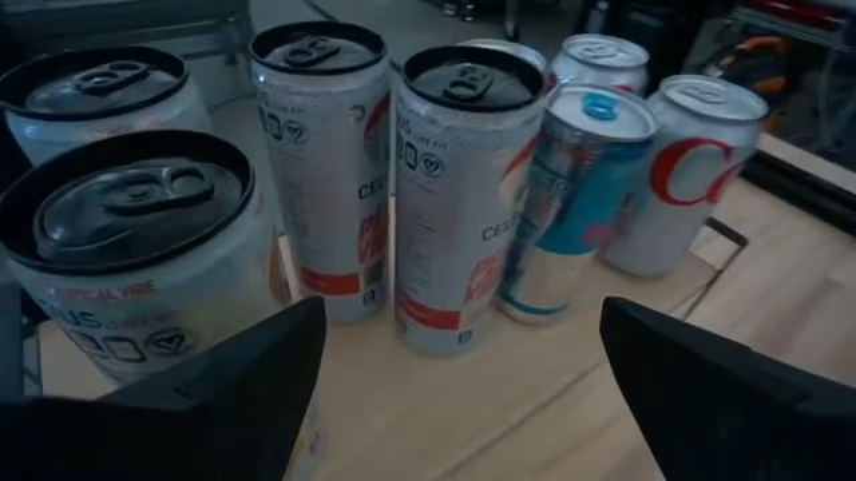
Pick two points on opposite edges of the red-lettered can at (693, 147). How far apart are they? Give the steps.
Physical size ≈ 12.9 cm
Edge pixels: (655, 275), (715, 77)
Size in pixels = √((715 - 655)² + (275 - 77)²) = 207 px
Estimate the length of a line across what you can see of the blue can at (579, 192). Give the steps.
Physical size ≈ 13.9 cm
Edge pixels: (540, 323), (611, 86)
Size in pixels = √((611 - 540)² + (323 - 86)²) = 247 px
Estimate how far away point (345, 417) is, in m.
0.224
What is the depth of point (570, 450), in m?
0.220
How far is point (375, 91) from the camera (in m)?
0.171
